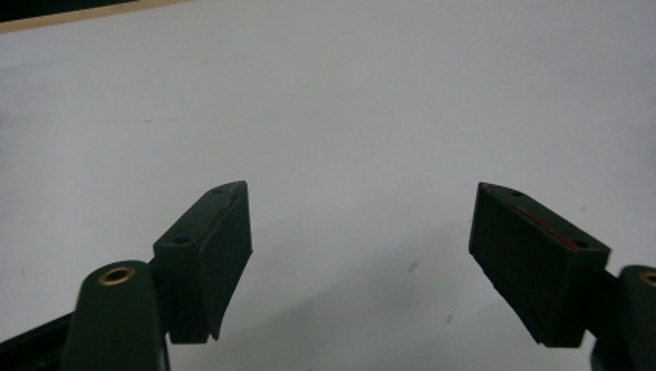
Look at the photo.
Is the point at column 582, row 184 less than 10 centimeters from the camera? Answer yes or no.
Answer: no
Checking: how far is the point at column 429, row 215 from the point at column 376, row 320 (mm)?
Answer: about 53 millimeters
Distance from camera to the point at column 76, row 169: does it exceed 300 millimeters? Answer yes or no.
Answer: no
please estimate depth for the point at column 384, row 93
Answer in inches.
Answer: about 8.3 inches
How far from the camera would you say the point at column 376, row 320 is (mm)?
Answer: about 117 millimeters
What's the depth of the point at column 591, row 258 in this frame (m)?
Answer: about 0.065 meters
